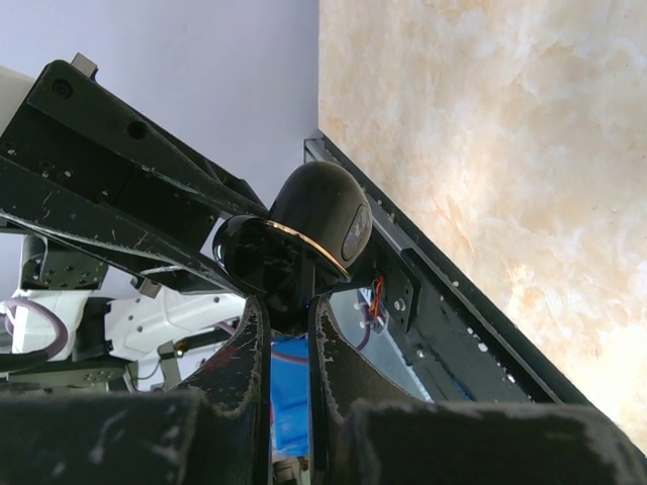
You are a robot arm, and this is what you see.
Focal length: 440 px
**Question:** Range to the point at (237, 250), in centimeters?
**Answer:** 14.2 centimeters

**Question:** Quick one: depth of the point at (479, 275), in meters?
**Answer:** 0.351 meters

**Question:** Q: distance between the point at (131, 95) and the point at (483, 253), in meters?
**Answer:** 0.553 meters

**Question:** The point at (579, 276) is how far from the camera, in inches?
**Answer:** 10.2 inches

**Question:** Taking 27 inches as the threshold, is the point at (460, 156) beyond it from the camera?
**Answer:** No

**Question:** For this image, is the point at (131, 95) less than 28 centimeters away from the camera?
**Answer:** No

